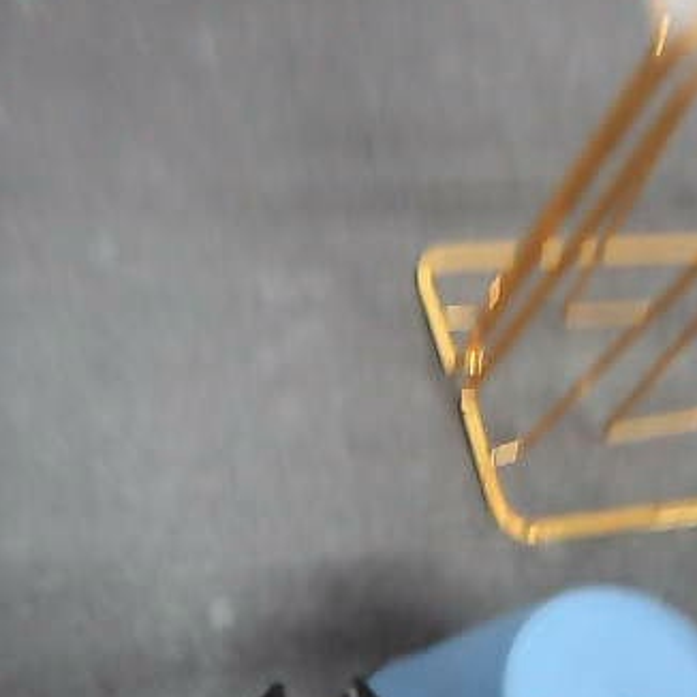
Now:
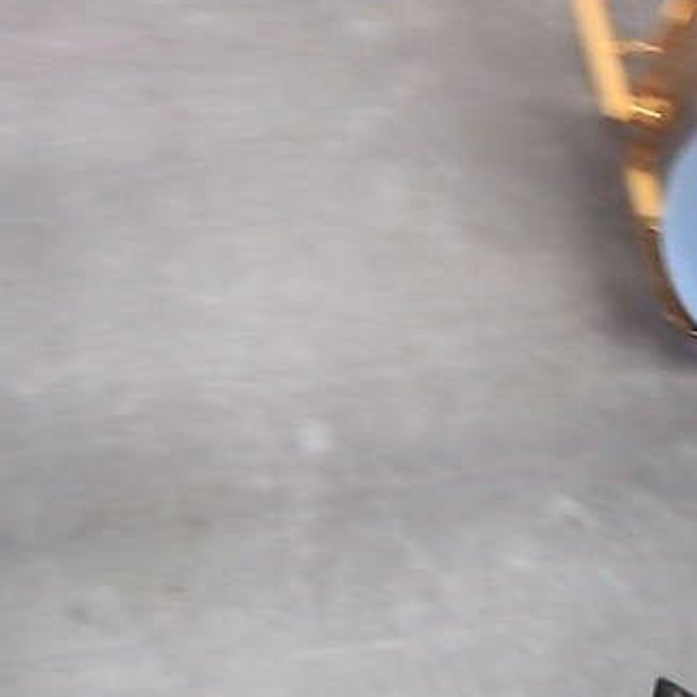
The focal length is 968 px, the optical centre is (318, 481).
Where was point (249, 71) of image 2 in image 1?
[170, 313]
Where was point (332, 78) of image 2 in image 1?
[240, 322]
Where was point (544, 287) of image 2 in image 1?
[418, 493]
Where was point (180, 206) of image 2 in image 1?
[107, 414]
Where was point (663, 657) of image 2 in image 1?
out of view
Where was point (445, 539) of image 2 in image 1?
out of view
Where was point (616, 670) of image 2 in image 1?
out of view
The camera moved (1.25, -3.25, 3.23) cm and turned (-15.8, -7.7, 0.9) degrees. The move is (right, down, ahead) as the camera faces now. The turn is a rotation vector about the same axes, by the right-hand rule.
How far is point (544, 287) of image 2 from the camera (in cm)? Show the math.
In image 1: (418, 493)
Lens distortion: small
Without the rotation = (418, 493) rotated by (15.8, 7.7, -0.9) degrees = (557, 214)
Parallax in y = 214 - 287 = -73 px
Pixels from centre = 214 - 481 = -267 px
Depth = (focal length * move down - pixels from centre * move ahead) / parallax = (968 * (-3.25) - (-267) * 3.23) / (-73) = (-3146 - (-862.41)) / (-73) = -2283.59 / (-73) = 31.3 cm
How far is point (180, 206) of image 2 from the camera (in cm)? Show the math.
In image 1: (107, 414)
Lens distortion: small
Without the rotation = (107, 414) rotated by (15.8, 7.7, -0.9) degrees = (229, 140)
Parallax in y = 140 - 206 = -66 px
Pixels from centre = 140 - 481 = -341 px
Depth = (focal length * move down - pixels from centre * move ahead) / parallax = (968 * (-3.25) - (-341) * 3.23) / (-66) = (-3146 - (-1101.43)) / (-66) = -2044.57 / (-66) = 31.0 cm
